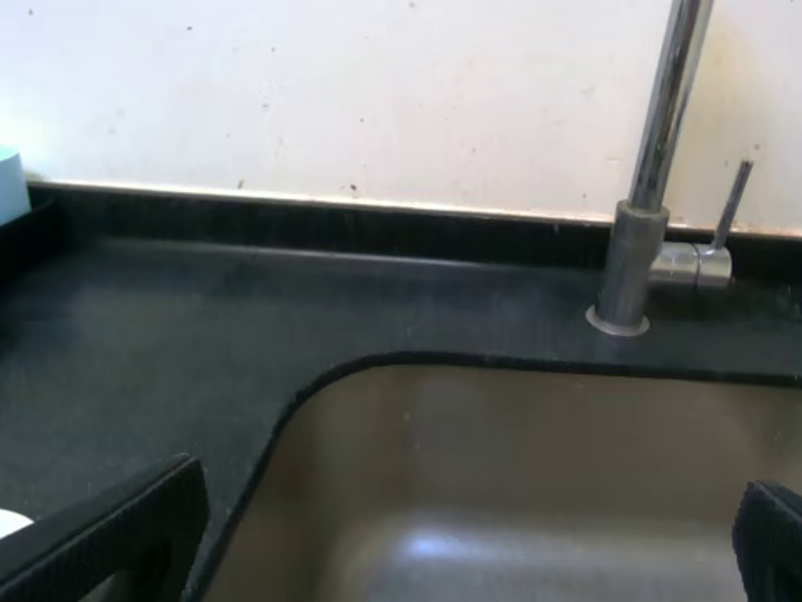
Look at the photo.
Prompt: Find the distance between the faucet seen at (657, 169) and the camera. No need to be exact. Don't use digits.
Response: thirty-seven centimetres

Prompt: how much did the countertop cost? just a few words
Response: can't tell from a photo

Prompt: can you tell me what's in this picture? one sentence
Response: a metal sink set into a black countertop with a shiny faucet behind it, a speckled white wall at the back, and dark gripper fingers at the bottom corners.

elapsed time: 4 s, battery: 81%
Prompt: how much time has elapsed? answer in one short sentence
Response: 4 seconds have elapsed.

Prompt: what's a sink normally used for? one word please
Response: washing

